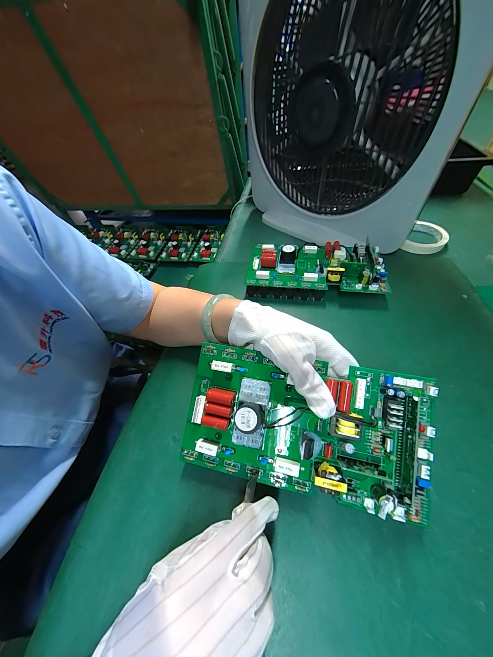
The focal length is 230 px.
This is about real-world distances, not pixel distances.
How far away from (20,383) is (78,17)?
2.675ft

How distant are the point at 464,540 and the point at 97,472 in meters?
0.44

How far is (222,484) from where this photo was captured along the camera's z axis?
242mm

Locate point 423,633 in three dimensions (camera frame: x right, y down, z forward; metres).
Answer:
(0.135, 0.232, 0.173)

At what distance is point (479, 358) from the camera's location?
30.1cm

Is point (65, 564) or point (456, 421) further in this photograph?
point (456, 421)

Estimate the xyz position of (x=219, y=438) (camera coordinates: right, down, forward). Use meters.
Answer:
(-0.028, 0.114, 0.234)

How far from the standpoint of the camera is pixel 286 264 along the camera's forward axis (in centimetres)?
39.9

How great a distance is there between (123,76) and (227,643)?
98.9 cm

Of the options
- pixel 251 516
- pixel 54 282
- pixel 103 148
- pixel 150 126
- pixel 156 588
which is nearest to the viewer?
pixel 156 588

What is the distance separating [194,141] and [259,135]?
348 millimetres

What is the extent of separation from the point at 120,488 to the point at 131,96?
0.91 m

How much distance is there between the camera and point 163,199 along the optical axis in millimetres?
901

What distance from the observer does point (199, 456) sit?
0.23 metres

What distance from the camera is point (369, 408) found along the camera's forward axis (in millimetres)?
215

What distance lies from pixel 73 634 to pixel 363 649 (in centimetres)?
22.9

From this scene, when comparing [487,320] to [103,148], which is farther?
[103,148]

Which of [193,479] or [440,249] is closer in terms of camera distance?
[193,479]

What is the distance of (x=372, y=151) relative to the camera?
0.35 metres

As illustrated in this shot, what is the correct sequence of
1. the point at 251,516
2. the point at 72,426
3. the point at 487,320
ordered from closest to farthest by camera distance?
the point at 251,516, the point at 72,426, the point at 487,320

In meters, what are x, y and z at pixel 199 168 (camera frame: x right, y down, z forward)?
(-0.160, -0.545, 0.773)

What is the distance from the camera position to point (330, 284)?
372 mm

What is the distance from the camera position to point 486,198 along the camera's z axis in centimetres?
54.9
